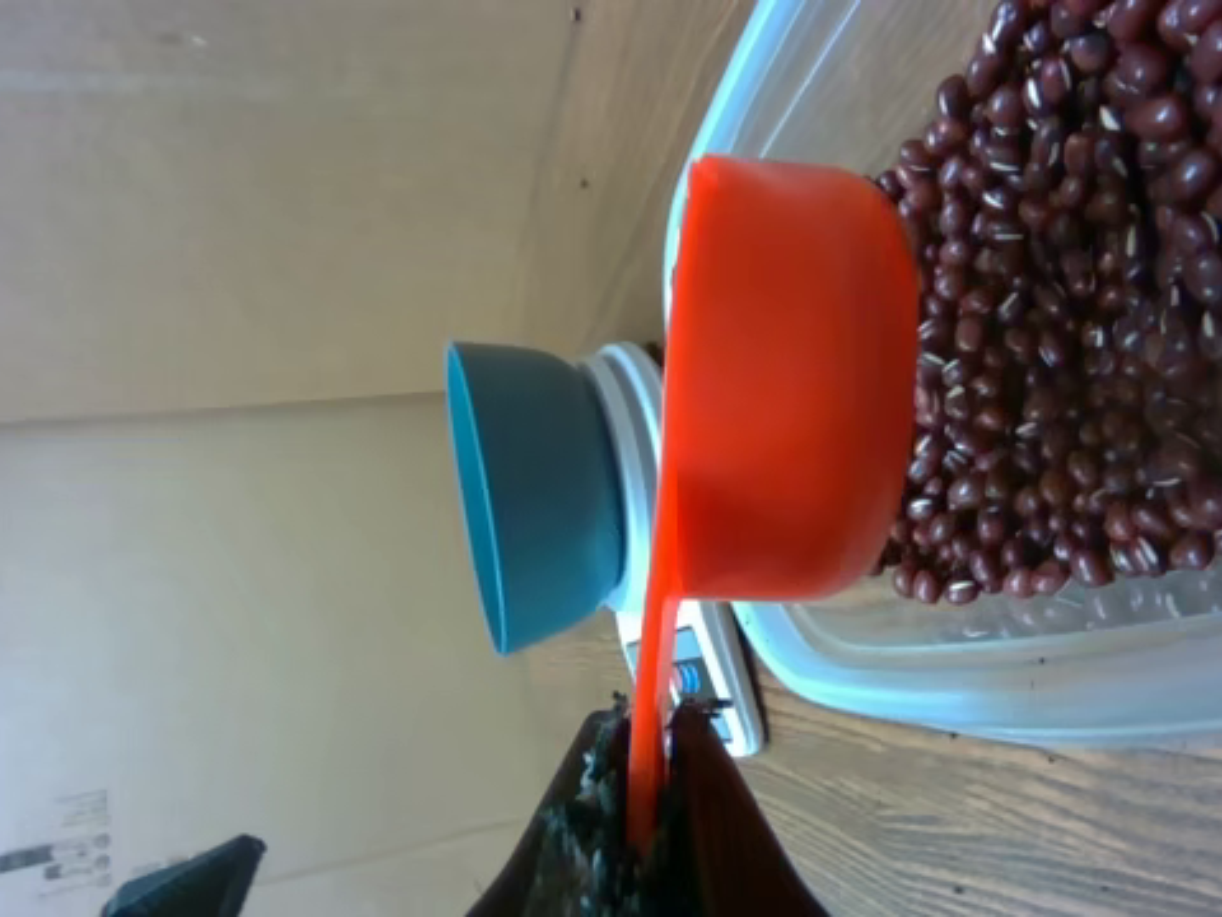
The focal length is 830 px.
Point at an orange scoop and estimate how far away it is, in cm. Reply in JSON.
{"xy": [793, 284], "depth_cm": 9.6}
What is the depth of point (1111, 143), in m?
0.129
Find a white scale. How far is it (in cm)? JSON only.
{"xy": [709, 658], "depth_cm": 37.4}
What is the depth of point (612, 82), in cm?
46.0
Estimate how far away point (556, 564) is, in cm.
37.9
